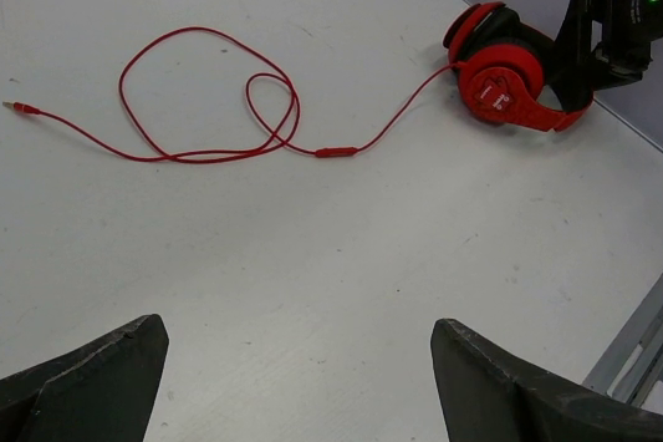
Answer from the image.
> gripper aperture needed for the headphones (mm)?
118 millimeters
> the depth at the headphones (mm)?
504 millimeters
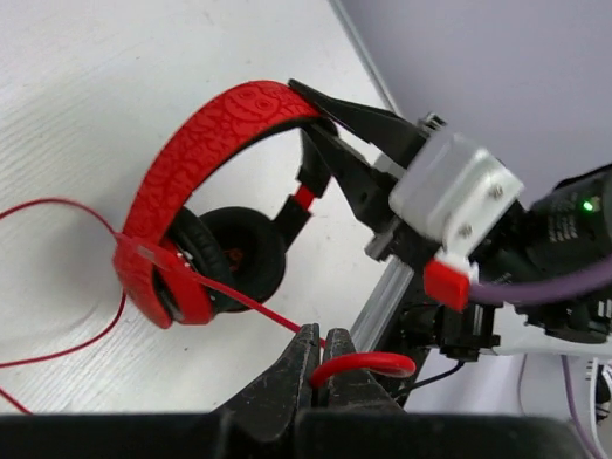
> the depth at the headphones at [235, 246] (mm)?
332 millimeters
